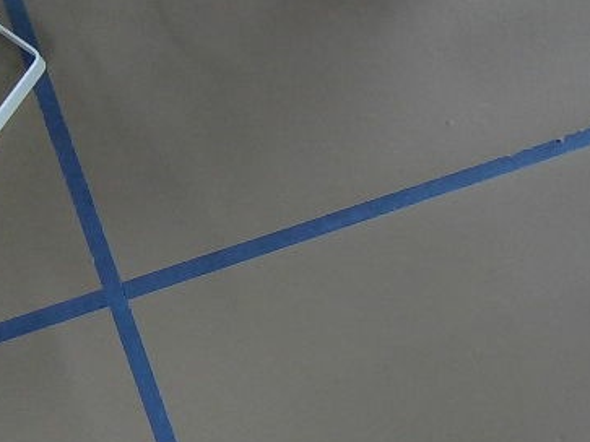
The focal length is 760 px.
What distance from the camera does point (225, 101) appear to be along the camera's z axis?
42.6 cm

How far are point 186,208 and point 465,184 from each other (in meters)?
0.16

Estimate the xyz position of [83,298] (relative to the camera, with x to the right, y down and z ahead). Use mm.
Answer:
(-110, 41, 407)

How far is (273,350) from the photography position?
0.41 meters

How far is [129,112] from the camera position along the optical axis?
0.42 meters

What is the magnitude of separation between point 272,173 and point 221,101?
1.87 inches

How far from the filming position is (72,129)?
41.9 cm

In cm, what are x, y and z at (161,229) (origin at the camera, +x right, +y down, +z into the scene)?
(-7.1, 0.5, 41.4)

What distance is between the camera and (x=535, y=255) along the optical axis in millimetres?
425

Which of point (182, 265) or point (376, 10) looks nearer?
point (182, 265)

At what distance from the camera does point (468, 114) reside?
0.43 metres

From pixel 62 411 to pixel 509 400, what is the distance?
24.1 cm

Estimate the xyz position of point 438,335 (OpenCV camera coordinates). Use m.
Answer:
(0.080, 0.064, 0.415)

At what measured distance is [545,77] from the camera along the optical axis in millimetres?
441

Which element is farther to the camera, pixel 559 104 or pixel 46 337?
pixel 559 104

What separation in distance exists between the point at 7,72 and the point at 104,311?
0.443 feet

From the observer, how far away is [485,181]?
42.9 cm

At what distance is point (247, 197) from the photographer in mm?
420

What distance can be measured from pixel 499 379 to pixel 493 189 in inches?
4.29

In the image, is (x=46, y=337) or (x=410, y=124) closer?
(x=46, y=337)

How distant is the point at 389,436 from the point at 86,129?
23.2 centimetres
